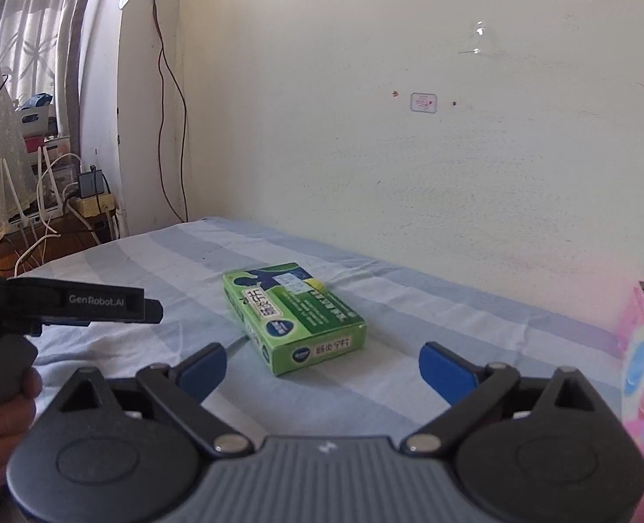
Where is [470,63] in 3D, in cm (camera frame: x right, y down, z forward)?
(17.0, -23.2, 29.8)

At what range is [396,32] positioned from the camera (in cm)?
33.4

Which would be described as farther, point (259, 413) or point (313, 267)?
point (313, 267)

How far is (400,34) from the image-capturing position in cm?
33.2

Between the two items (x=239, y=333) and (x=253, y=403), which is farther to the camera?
(x=239, y=333)

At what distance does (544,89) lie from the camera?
25.8 cm

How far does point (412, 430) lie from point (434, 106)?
34.5 centimetres

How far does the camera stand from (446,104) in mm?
334

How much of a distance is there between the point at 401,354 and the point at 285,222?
354 mm

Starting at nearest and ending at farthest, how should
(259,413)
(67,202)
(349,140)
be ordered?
(259,413), (349,140), (67,202)

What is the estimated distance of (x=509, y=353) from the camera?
244 millimetres

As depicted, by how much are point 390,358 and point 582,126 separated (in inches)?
12.55

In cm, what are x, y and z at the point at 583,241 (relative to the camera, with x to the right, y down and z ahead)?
(29.5, -2.6, 28.0)

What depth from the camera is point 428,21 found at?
30.5 centimetres

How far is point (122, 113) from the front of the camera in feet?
1.830

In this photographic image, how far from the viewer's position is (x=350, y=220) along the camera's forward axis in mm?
469

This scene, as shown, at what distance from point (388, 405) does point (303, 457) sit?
0.164 meters

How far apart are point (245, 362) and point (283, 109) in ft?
1.323

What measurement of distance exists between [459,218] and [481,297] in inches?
3.88

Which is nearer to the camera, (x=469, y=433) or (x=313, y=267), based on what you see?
(x=469, y=433)

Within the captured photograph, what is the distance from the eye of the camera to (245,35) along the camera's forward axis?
473 millimetres

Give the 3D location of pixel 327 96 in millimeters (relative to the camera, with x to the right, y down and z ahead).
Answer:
(8, -237, 427)

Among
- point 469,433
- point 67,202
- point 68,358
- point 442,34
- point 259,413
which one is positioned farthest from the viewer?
point 67,202
